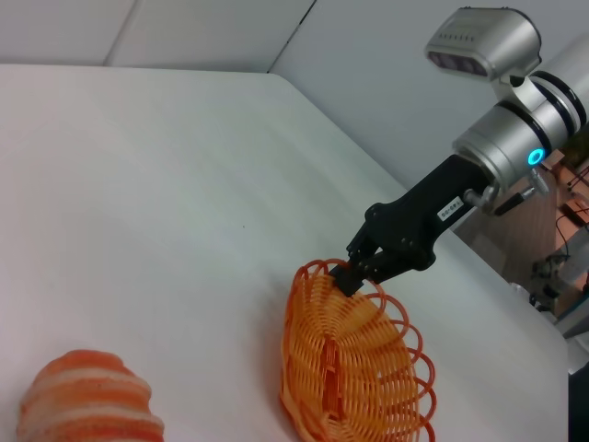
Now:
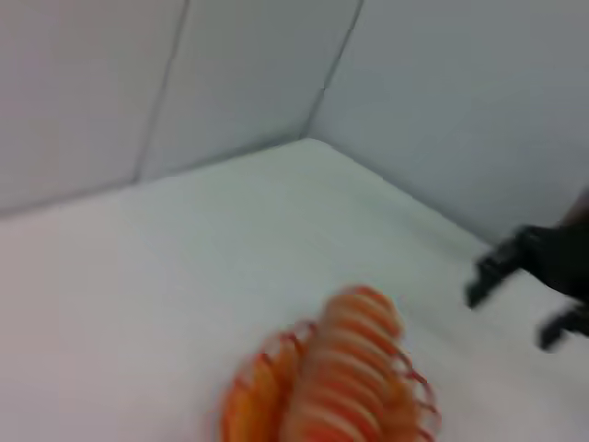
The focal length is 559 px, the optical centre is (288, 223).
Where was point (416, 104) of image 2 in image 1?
[384, 60]
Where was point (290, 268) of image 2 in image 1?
[246, 177]
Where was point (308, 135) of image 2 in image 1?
[275, 72]
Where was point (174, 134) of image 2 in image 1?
[153, 27]
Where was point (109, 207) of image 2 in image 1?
[80, 80]
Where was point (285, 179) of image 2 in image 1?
[250, 103]
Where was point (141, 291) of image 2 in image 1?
[105, 159]
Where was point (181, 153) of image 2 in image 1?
[156, 49]
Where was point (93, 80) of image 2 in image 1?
out of view
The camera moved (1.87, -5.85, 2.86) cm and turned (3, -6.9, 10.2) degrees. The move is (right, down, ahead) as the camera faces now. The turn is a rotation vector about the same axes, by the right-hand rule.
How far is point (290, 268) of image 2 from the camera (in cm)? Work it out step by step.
Same point in image 1: (246, 177)
Lens distortion: small
With the camera's turn undone = (246, 177) rotated by (-3, 6.9, -10.2) degrees = (308, 208)
Disparity in y = 208 - 268 = -60 px
Pixels from centre = 208 - 223 = -15 px
Depth = (focal length * move down - pixels from centre * move ahead) / disparity = (559 * (-5.85) - (-15) * 2.86) / (-60) = (-3270.15 - (-42.9)) / (-60) = -3227.25 / (-60) = 53.8 cm
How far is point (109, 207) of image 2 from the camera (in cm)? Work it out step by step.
Same point in image 1: (80, 80)
Lens distortion: small
With the camera's turn undone = (80, 80) rotated by (-3, 6.9, -10.2) degrees = (137, 147)
Disparity in y = 147 - 207 = -60 px
Pixels from centre = 147 - 223 = -76 px
Depth = (focal length * move down - pixels from centre * move ahead) / disparity = (559 * (-5.85) - (-76) * 2.86) / (-60) = (-3270.15 - (-217.36)) / (-60) = -3052.79 / (-60) = 50.9 cm
